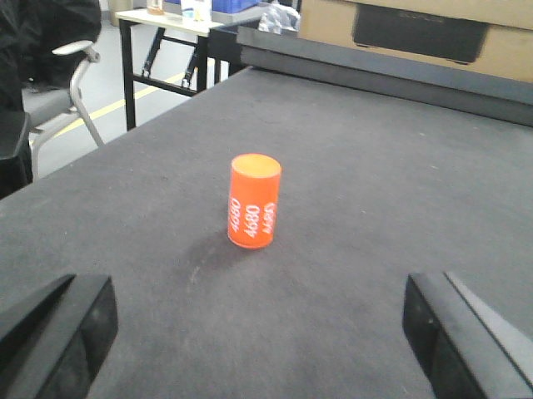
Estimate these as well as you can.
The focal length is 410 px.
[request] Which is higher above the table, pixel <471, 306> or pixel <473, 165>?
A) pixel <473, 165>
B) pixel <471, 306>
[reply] B
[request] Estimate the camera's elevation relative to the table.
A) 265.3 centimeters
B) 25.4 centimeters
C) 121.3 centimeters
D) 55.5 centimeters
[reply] B
